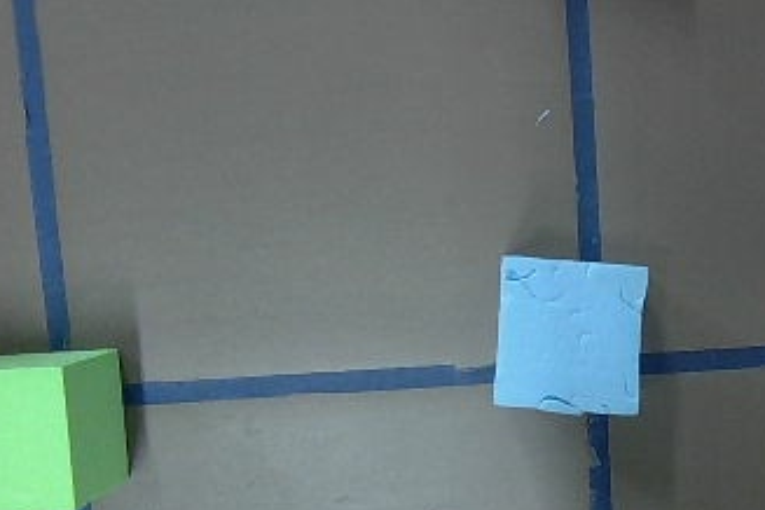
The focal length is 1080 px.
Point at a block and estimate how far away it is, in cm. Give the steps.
Position in the image: (569, 314)
Opposite edges: (563, 413), (575, 264)
Apparent size = sqrt((575 - 563)^2 + (413 - 264)^2) = 149 px
Actual size: about 6.0 cm
Distance = focal length * actual size / apparent size = 1080 * 6.0 / 149 = 43.5 cm
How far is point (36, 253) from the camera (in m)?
0.485
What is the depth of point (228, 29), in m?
0.475
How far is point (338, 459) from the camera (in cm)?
49.9
